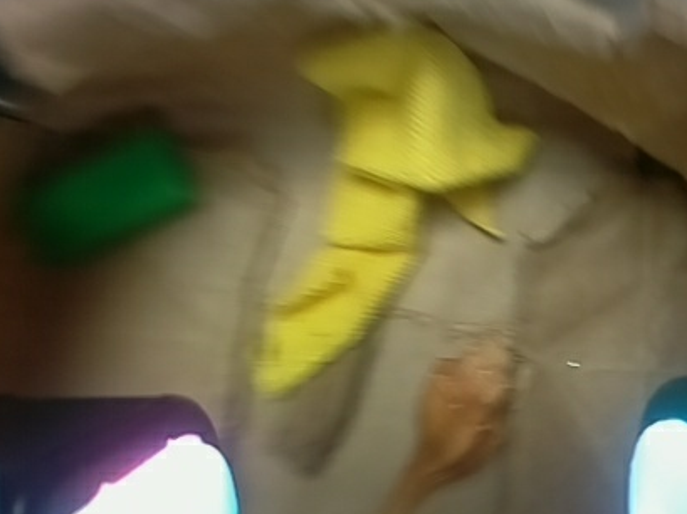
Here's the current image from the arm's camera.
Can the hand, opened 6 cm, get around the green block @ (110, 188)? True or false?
true
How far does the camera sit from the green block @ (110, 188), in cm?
20.2
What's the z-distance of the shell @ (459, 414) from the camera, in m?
0.187
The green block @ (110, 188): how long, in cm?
6.7
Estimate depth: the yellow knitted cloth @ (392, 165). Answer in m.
0.183
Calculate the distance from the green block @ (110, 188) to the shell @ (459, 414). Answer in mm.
150
